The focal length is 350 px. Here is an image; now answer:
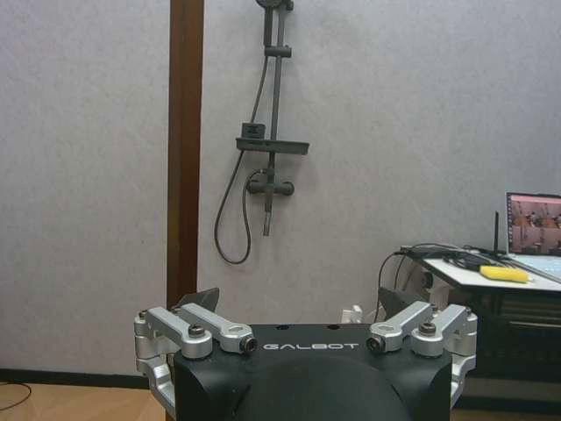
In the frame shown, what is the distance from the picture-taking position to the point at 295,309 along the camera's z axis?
1451mm

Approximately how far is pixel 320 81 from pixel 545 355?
4.335 feet

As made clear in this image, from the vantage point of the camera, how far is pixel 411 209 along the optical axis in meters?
1.403

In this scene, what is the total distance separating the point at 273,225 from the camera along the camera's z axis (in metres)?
1.411

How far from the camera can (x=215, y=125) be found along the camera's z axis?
1.364 meters

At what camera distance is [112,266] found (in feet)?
4.702

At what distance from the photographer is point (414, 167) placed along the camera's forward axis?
1.382 m

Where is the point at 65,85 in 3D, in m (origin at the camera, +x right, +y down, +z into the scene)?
(-0.864, -0.515, 1.354)

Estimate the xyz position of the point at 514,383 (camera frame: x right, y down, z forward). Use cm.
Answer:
(96.6, 70.5, 143.0)

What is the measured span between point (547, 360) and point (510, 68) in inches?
43.66

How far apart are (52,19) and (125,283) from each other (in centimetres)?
108.0

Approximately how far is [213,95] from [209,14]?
0.302m

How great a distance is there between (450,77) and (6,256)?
195.9 centimetres

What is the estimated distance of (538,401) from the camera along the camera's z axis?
1.432 meters

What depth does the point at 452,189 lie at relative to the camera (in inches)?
54.85

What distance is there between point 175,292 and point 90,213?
1.075 meters

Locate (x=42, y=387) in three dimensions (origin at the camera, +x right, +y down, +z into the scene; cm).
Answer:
(-102.7, 73.5, 145.7)

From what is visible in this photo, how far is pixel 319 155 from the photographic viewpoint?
4.519 ft
